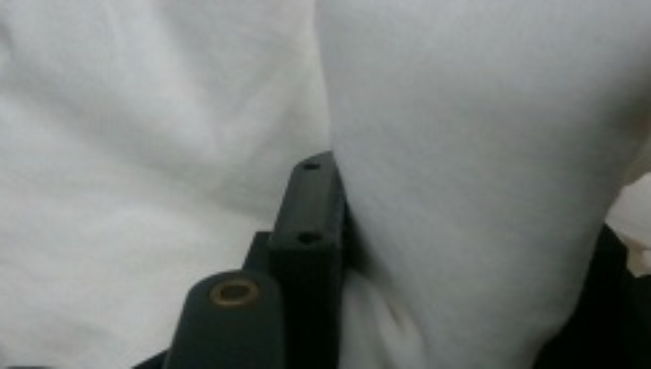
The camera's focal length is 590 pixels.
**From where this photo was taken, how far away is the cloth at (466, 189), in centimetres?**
7.0 cm

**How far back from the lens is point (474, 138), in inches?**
2.6 in

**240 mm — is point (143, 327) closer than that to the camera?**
yes

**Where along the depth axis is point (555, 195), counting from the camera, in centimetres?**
6.5 cm

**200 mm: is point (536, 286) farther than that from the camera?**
no

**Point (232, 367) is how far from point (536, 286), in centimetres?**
3.7 cm

